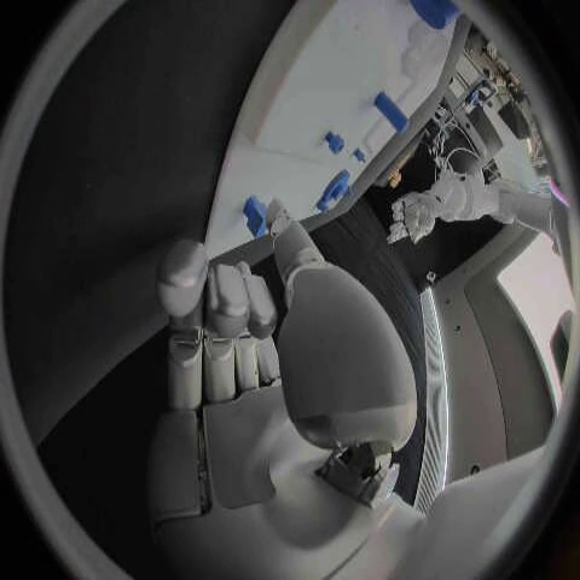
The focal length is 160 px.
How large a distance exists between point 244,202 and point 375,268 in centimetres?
160.4

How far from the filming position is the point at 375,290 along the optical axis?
1260mm

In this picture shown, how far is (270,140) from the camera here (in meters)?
0.082

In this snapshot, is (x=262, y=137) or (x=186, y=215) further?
(x=186, y=215)

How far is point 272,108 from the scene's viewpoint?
0.207 feet

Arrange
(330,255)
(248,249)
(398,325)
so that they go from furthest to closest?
(398,325), (330,255), (248,249)

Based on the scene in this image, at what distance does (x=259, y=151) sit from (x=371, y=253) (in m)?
1.740

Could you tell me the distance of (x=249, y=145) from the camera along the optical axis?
9.0 centimetres

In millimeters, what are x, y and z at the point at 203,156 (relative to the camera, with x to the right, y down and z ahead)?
(-49, -65, 78)

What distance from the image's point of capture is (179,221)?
10.1 centimetres

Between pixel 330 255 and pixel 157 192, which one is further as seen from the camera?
pixel 330 255

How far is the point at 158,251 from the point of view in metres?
0.103

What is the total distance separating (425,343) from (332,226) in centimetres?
175.4

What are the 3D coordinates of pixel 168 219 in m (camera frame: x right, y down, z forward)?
(-0.081, -0.039, 0.091)

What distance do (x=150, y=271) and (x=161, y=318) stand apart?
0.297ft

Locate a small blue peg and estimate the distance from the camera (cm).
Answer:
[255, 214], 13.4 cm

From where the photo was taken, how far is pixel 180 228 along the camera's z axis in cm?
10.7

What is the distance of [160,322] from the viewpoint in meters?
0.174
